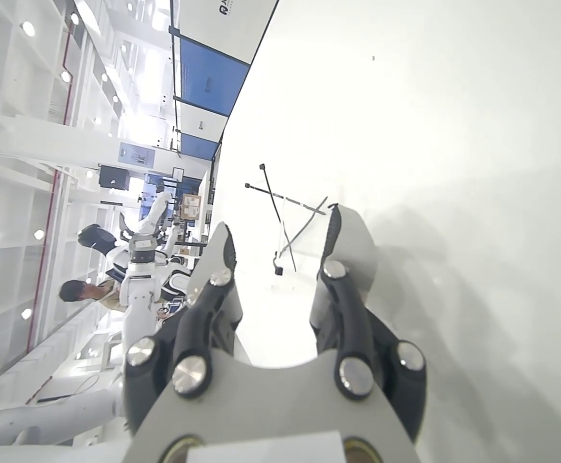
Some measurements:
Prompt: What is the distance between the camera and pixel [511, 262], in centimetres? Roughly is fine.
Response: Around 7cm.

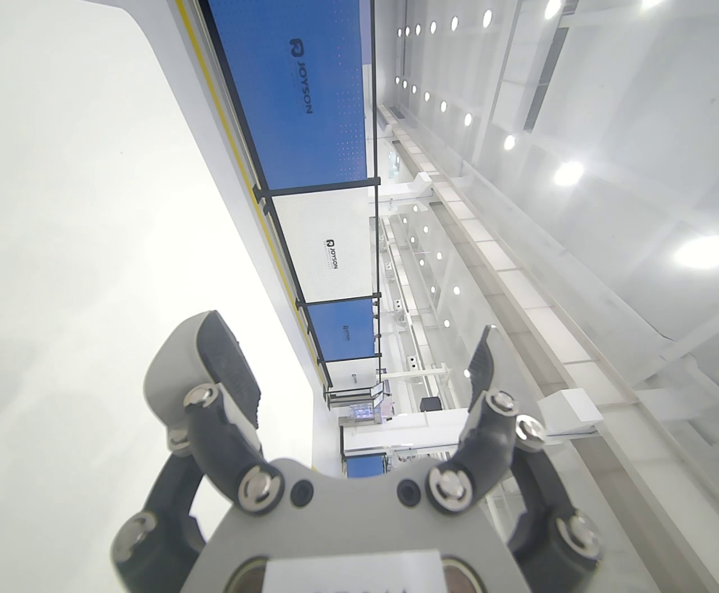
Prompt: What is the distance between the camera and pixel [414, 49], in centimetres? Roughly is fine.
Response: Around 644cm.

